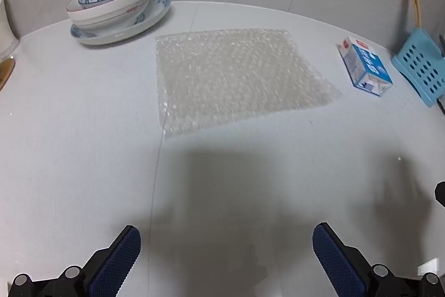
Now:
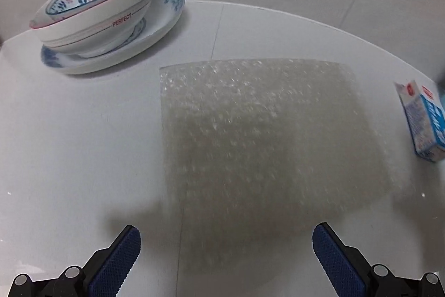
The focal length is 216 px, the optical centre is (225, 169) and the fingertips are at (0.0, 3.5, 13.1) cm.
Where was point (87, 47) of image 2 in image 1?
[102, 28]
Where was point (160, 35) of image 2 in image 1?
[154, 21]
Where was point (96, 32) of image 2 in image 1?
[110, 18]
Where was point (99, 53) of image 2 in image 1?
[110, 33]
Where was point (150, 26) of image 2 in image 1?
[147, 17]
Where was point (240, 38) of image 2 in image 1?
[209, 21]
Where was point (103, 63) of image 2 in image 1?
[113, 38]
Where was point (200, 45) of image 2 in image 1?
[182, 27]
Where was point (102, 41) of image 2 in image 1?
[113, 25]
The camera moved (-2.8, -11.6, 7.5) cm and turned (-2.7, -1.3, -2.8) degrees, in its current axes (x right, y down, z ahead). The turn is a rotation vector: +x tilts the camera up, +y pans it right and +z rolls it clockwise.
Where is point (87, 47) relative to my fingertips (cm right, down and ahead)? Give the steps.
Match in image 1: (102, 28)
Lens distortion: too large to triangulate
Depth ≈ 16.0 cm
Right of the camera ≈ -14.2 cm
Down from the camera ≈ -12.5 cm
Offset = (right, down, depth) - fingertips = (-14.2, -12.5, 16.0) - (0.0, 3.5, 13.1) = (-14.2, -16.0, 2.9) cm
Between the fingers? no
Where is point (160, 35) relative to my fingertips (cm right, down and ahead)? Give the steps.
Match in image 1: (154, 21)
Lens distortion: too large to triangulate
Depth ≈ 19.2 cm
Right of the camera ≈ -7.1 cm
Down from the camera ≈ -14.4 cm
Offset = (right, down, depth) - fingertips = (-7.1, -14.4, 19.2) - (0.0, 3.5, 13.1) = (-7.1, -17.9, 6.1) cm
Between the fingers? no
